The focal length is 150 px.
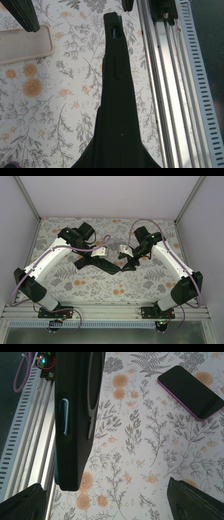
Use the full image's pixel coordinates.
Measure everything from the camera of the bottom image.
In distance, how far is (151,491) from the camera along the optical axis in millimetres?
291

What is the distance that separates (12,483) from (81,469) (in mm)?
314

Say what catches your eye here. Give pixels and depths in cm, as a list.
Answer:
- case (74,411): 7.7 cm

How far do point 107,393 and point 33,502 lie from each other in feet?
1.100

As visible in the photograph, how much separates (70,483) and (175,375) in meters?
0.369

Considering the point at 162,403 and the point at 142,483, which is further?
the point at 162,403

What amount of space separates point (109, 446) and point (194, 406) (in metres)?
0.203

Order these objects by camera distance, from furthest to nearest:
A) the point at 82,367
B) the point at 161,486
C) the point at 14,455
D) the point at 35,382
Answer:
the point at 35,382
the point at 14,455
the point at 161,486
the point at 82,367

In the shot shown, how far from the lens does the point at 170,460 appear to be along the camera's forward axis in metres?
0.306

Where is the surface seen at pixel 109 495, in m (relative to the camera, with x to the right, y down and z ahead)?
(-0.006, 0.119, 0.297)

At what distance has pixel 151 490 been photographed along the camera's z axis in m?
0.292

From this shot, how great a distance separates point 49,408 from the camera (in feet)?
1.257

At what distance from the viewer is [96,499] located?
298 mm

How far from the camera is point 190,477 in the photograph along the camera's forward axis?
29.1cm

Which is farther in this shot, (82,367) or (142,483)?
(142,483)

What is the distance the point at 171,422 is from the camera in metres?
0.333

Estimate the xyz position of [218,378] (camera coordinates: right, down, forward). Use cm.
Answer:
(24.8, -13.3, 35.6)

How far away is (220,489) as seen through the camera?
27.8cm
